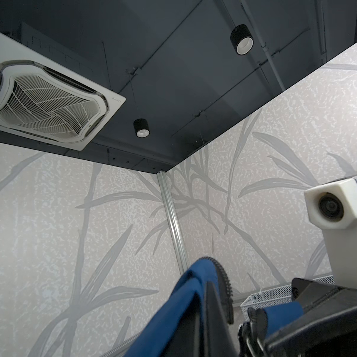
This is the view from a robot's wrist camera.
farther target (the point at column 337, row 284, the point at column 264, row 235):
The point at column 264, row 235.
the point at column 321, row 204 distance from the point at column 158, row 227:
30 inches.
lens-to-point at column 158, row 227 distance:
34 inches.
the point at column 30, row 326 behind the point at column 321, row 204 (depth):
13 inches.
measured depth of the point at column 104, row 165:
31 inches.
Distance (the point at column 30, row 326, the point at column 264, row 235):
26 inches.
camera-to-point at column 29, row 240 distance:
21 inches.
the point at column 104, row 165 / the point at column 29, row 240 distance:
13 inches.
